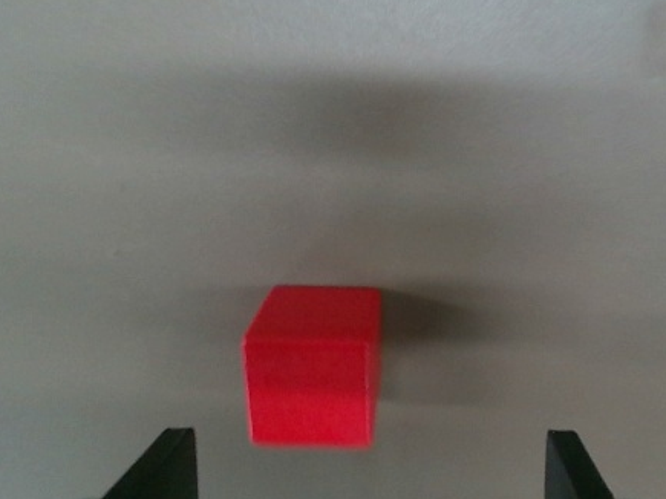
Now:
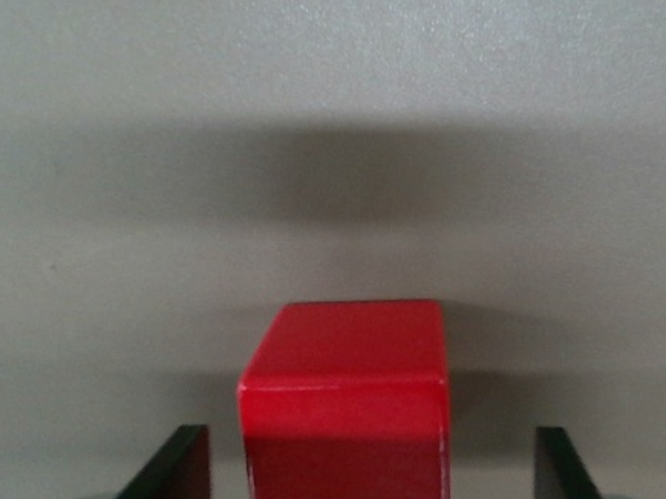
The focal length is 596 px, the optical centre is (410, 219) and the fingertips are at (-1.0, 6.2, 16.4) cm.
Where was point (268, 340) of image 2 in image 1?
[261, 312]
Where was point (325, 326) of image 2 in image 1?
[300, 299]
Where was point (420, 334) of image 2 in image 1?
[365, 313]
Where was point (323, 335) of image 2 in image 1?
[298, 306]
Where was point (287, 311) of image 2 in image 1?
[275, 291]
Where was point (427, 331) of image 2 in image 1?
[371, 311]
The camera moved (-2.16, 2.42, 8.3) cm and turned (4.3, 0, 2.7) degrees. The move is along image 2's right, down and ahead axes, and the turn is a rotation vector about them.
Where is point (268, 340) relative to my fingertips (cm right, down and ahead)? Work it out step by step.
Same point in image 1: (261, 312)
Lens distortion: small, but the point shifts too little to triangulate reliably
Depth by eye ≈ 14.9 cm
Right of the camera = (x - centre x) * depth / focal length = (268 - 410) * 14.9 / 596 = -3.6 cm
Down from the camera = (y - centre y) * depth / focal length = (340 - 219) * 14.9 / 596 = 3.0 cm
Offset = (right, down, depth) - fingertips = (-3.6, 3.0, 14.9) - (-1.0, 6.2, 16.4) = (-2.6, -3.2, -1.5) cm
Is that point where the fingertips would close? no
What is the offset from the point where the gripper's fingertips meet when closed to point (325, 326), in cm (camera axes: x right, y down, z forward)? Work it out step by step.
Same point in image 1: (300, 299)
Lens distortion: small
Corrected for the turn = (300, 299) rotated by (-4.3, 0, -2.7) degrees = (304, 350)
Parallax in y = 350 - 326 = 24 px
Pixels from centre = 350 - 219 = 131 px
Depth = (focal length * move down - pixels from centre * move ahead) / parallax = (596 * 2.42 - 131 * 8.3) / 24 = (1442.32 - 1087.3) / 24 = 355.02 / 24 = 14.8 cm
Right of the camera = (x - centre x) * depth / focal length = (325 - 410) * 14.8 / 596 = -2.1 cm
Down from the camera = (y - centre y) * depth / focal length = (326 - 219) * 14.8 / 596 = 2.7 cm
Offset = (right, down, depth) - fingertips = (-2.1, 2.7, 14.8) - (-1.0, 6.2, 16.4) = (-1.1, -3.5, -1.6) cm
Is that point where the fingertips would close? no
